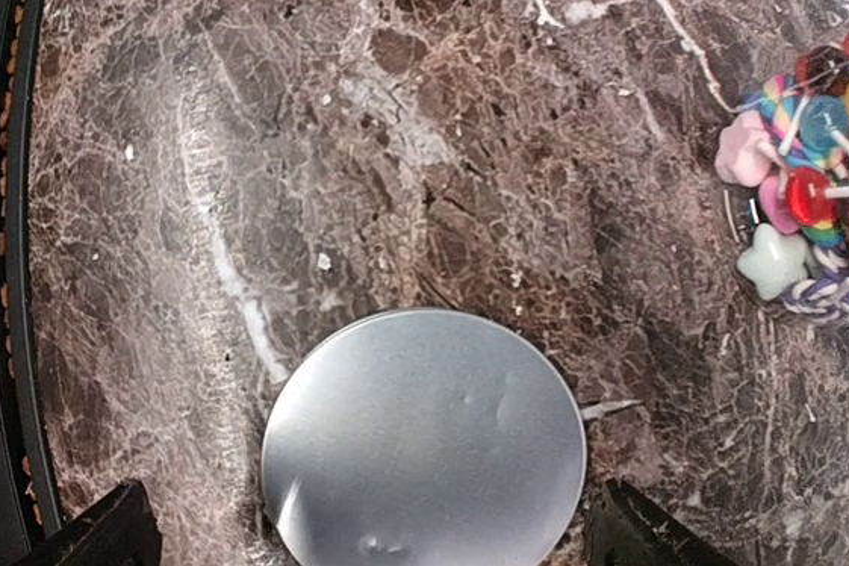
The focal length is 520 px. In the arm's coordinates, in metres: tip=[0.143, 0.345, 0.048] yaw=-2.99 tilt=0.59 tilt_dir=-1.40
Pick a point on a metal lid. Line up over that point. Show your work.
Metal lid: pixel (426, 441)
Going straight down, the gripper lands at: (374, 473)
Error right in the image ~ 0.012 m
Error up in the image ~ 0.008 m
Image right, in the arm's axes = (cos(yaw), sin(yaw)) = (cos(-2.99), sin(-2.99)) = (-0.989, -0.151)
Image up, in the arm's axes = (-sin(yaw), cos(yaw)) = (0.151, -0.989)
Move = error right * image right + error up * image up = 0.012 * (-0.989, -0.151) + 0.008 * (0.151, -0.989) = (-0.011, -0.010) m
Goal = tip + move = (0.143, 0.345) + (-0.011, -0.010) = (0.132, 0.335) m
Length of the move = sqrt((-0.011)**2 + (-0.010)**2) = 0.015 m
Lined up to begin with (within 0.02 m)? 0.015 < 0.02, so yes
